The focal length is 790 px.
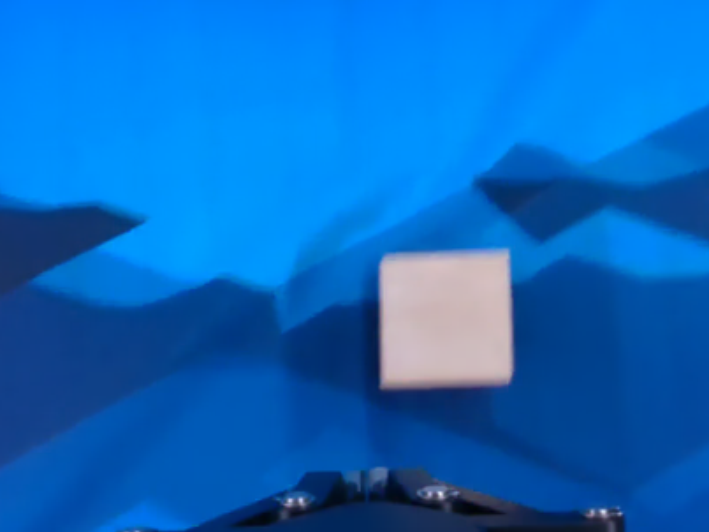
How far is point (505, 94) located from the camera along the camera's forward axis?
0.434 m

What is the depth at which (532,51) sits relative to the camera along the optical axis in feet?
1.428

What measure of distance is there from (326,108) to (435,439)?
7.45 inches

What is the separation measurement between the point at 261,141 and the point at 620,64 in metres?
0.200

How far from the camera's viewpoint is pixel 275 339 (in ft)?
1.409

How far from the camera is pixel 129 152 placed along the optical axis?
443 mm

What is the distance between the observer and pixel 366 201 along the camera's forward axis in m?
0.433

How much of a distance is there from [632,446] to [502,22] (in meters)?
0.239

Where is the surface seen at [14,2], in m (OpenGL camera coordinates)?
(-0.190, 0.147, -0.454)

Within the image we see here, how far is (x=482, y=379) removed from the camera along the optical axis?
14.60 inches

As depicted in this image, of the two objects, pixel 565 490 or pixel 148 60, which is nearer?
pixel 565 490

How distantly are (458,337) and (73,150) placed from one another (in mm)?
237

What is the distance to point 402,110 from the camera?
1.432 ft

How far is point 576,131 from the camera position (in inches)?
16.95

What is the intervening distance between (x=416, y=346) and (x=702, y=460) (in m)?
0.172

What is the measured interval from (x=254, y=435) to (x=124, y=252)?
0.122 m

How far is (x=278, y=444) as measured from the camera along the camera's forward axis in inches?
16.71

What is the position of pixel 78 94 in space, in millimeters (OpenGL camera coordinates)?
(-153, 95, -447)

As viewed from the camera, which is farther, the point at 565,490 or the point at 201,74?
the point at 201,74

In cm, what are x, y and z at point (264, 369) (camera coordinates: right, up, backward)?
(-4.8, -5.5, -42.8)
